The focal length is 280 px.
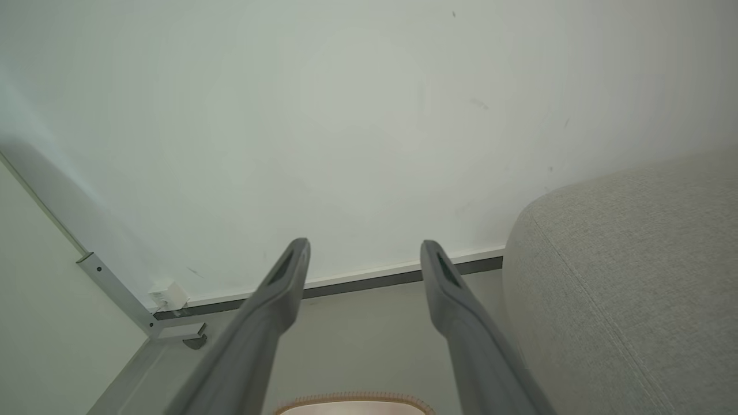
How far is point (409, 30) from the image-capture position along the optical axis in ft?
1.61

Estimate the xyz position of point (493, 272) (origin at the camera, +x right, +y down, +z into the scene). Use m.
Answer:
(0.331, 0.113, 0.746)

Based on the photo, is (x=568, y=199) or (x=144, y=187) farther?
(x=144, y=187)

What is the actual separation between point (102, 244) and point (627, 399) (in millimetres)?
1252

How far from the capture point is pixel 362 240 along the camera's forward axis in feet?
2.47

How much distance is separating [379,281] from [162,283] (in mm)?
723

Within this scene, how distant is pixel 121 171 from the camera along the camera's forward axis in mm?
722

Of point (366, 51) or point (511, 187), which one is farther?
point (511, 187)

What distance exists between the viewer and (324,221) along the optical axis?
2.401 feet

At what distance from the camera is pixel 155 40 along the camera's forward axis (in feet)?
1.78

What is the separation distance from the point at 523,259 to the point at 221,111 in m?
0.65

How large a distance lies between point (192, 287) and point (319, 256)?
1.581ft

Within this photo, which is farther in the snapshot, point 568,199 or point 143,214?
point 143,214

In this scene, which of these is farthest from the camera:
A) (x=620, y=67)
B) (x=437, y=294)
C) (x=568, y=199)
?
(x=620, y=67)

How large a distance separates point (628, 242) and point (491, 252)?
1.507ft

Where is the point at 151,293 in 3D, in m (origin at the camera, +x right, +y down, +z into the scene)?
(-0.708, 0.207, 0.903)

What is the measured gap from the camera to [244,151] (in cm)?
65.3

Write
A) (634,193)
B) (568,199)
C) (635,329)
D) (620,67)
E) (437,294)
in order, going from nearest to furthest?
1. (437,294)
2. (635,329)
3. (634,193)
4. (568,199)
5. (620,67)

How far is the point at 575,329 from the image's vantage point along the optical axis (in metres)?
0.26

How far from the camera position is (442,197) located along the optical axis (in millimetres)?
658

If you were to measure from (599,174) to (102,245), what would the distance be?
4.560 ft

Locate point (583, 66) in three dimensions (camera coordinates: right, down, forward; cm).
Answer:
(38.4, -29.2, 48.4)

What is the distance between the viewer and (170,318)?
984 mm
